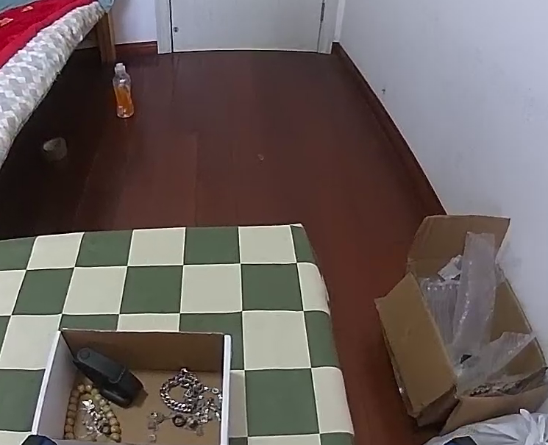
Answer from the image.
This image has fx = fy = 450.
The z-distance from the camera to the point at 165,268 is 0.58 m.
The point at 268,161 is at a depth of 1.59 m.
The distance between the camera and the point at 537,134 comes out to 0.87 m.
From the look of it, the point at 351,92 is 2.09 m from the camera.
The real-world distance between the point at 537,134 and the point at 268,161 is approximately 0.93 m.
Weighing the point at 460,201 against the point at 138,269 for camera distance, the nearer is the point at 138,269.
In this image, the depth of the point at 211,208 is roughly 1.37 m.
